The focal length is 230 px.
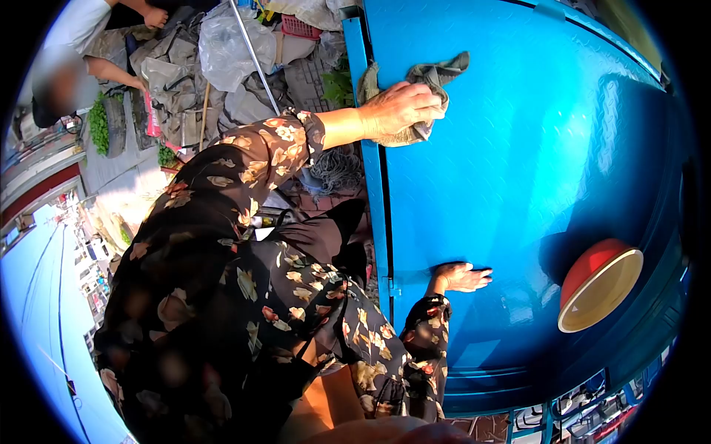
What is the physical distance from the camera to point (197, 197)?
0.176 meters

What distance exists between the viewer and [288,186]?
1.283m

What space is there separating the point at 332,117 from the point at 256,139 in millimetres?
124

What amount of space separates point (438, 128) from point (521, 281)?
53.0cm

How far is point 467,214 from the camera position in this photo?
0.469m

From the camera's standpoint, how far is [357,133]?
13.80 inches

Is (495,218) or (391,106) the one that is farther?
(495,218)

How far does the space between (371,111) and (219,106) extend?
1077 millimetres

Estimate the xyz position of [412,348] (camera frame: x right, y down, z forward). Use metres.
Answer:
(0.116, 0.241, 0.351)

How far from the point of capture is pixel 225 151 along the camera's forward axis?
0.752ft

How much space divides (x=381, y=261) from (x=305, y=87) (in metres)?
0.786

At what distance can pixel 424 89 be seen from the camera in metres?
0.332

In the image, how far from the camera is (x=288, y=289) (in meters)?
0.245

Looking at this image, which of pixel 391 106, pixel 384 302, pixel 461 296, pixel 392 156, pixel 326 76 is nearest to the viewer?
pixel 391 106

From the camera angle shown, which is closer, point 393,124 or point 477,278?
point 393,124

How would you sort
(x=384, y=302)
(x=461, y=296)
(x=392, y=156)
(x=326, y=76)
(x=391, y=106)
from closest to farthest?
1. (x=391, y=106)
2. (x=392, y=156)
3. (x=326, y=76)
4. (x=461, y=296)
5. (x=384, y=302)

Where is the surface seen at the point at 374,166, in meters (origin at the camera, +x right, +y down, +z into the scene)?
(0.058, -0.107, 0.492)

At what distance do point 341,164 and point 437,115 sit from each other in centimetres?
79.3

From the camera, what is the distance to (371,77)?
0.356 metres

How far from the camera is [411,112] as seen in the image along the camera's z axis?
33.7 centimetres

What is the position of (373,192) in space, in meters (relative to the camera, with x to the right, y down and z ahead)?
(0.059, -0.052, 0.529)

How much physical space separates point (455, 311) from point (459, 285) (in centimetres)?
16.8

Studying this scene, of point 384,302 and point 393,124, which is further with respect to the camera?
point 384,302
